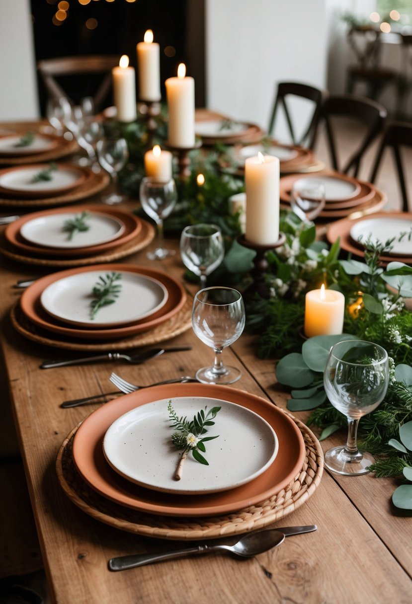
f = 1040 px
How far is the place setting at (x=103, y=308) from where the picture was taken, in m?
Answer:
Around 1.781m.
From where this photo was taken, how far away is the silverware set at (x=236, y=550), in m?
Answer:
That's 1.228m.
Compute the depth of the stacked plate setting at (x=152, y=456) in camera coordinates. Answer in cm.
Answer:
It's 133.1cm away.
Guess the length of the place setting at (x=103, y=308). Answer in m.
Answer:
About 0.305m, I think.
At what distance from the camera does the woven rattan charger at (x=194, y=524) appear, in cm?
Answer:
Roughly 124.6cm.
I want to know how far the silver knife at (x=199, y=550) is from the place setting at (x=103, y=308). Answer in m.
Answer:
Estimated: 0.645m.
